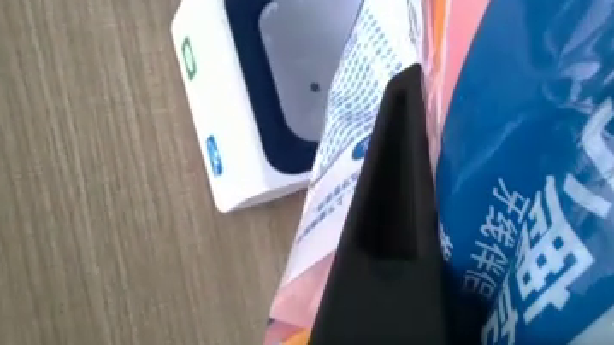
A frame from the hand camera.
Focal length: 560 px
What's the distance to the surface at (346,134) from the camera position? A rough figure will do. about 13cm
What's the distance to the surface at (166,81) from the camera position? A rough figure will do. about 27cm
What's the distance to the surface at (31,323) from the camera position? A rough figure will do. about 25cm
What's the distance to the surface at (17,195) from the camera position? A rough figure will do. about 25cm
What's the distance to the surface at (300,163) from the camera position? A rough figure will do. about 22cm
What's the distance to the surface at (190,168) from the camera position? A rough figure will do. about 27cm
